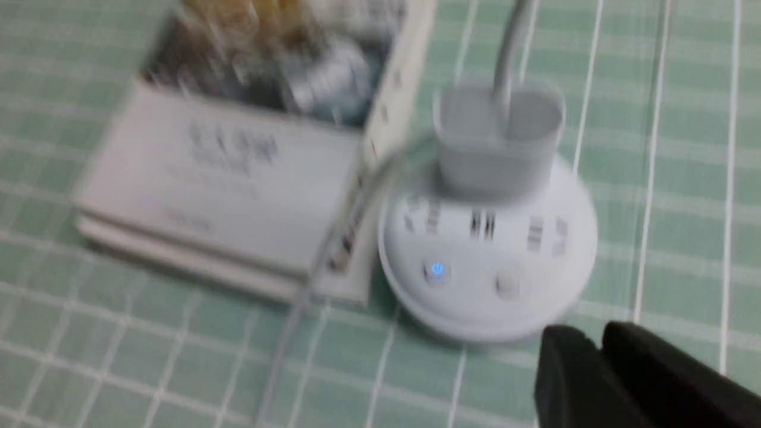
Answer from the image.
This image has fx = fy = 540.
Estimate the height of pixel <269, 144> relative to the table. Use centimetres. 3.7 centimetres
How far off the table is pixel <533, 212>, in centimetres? 3.1 centimetres
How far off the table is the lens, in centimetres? 34.7 centimetres
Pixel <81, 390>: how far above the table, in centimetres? 0.0 centimetres
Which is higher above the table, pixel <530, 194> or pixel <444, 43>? pixel <530, 194>
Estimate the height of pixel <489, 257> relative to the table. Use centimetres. 3.0 centimetres
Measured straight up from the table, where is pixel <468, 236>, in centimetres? 3.0 centimetres
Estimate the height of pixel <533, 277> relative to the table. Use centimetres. 3.0 centimetres
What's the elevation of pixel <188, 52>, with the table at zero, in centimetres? 3.8 centimetres
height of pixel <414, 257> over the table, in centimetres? 3.1 centimetres
